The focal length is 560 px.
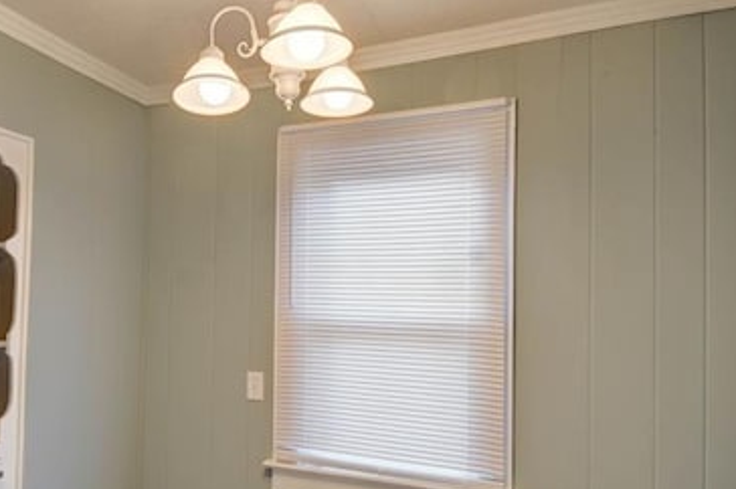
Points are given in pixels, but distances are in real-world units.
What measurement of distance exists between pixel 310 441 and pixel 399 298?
766 millimetres

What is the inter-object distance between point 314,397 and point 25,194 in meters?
1.52

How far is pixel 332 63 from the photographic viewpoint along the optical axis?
1.38m

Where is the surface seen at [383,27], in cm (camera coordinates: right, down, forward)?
(3, -86, 241)

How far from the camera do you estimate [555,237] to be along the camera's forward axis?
7.72 feet

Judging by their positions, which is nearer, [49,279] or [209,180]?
[49,279]

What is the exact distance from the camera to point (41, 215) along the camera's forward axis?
2.21 metres

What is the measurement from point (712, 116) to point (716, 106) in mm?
35

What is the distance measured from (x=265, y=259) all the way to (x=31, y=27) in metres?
1.40

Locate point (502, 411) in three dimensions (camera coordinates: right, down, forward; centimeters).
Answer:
(51, 66, 229)

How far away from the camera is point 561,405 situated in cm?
227

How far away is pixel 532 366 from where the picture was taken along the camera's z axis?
2.31 meters

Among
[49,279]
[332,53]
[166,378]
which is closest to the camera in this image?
[332,53]

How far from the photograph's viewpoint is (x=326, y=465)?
2439 millimetres

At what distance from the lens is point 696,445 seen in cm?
215

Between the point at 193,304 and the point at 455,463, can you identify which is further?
the point at 193,304

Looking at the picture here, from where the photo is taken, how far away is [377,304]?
2455mm

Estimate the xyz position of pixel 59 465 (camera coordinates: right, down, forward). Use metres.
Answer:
(-1.37, 0.98, 2.22)

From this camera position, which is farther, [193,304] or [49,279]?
[193,304]

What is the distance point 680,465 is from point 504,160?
127 cm

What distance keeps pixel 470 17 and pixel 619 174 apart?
82cm

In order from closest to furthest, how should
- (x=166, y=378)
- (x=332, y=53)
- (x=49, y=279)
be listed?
(x=332, y=53) < (x=49, y=279) < (x=166, y=378)

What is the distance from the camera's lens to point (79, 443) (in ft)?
7.65
